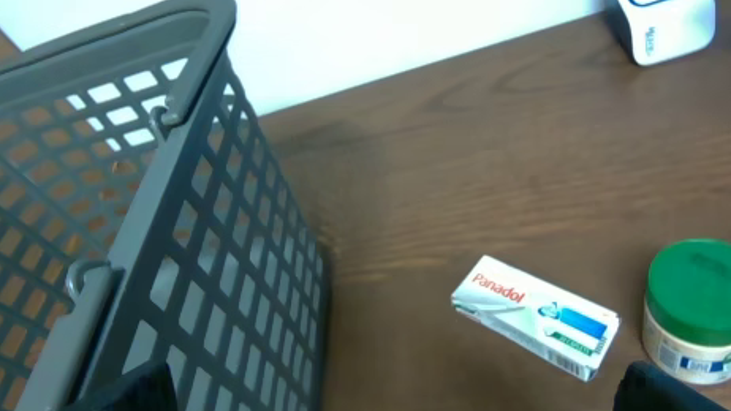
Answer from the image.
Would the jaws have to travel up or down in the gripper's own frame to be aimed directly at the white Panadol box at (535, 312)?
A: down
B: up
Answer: A: down
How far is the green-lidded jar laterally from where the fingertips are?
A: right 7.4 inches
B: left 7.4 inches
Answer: A: right 7.4 inches
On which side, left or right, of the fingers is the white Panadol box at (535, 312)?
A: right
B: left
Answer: A: right
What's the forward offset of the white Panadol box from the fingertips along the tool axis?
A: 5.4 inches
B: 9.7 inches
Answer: B: 9.7 inches
